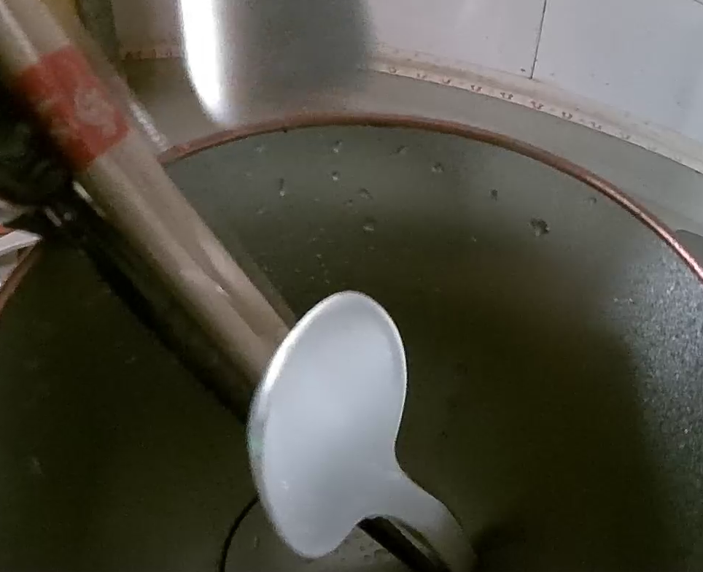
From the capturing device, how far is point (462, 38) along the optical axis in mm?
316

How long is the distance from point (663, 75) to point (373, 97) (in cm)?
24.3

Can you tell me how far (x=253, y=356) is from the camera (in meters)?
0.039

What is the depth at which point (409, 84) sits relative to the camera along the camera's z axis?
343mm

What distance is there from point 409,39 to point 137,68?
12.36 inches

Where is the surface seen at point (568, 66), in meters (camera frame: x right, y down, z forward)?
(0.171, -0.170, 0.291)

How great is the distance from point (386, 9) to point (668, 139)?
0.252 m

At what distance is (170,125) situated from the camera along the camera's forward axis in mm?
361

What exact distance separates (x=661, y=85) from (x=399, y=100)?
8.56 inches

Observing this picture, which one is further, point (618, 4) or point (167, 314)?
point (618, 4)

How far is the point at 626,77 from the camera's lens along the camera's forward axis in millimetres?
273

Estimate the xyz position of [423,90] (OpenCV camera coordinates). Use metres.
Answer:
(0.060, -0.158, 0.340)

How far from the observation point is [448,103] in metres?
0.334

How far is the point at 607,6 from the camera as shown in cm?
24.5

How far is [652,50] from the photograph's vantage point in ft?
0.813

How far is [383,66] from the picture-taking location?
35.0cm

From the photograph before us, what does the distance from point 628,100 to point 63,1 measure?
488 millimetres

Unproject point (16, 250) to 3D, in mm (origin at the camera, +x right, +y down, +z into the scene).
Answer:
(-216, -25, 234)

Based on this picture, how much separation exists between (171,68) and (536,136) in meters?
0.378
